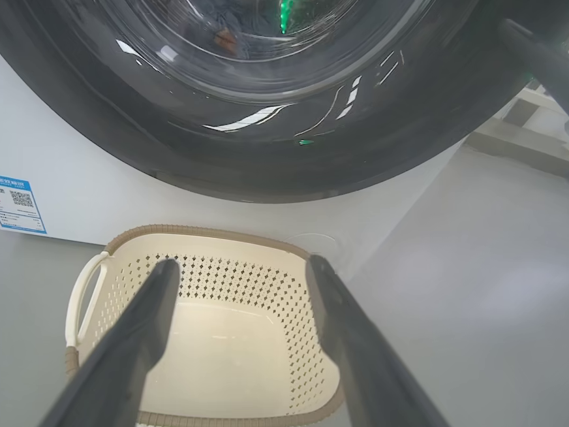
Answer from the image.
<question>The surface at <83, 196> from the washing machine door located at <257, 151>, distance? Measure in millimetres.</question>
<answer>248 mm</answer>
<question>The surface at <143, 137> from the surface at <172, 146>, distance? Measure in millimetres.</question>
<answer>29 mm</answer>
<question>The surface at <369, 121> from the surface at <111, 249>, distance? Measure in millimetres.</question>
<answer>303 mm</answer>
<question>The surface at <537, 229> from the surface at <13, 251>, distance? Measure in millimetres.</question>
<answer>1363 mm</answer>
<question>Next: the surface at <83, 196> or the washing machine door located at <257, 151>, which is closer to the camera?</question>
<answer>the washing machine door located at <257, 151></answer>
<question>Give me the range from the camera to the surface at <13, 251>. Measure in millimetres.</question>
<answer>425 mm</answer>
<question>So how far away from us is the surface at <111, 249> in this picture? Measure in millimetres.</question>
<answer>334 mm</answer>
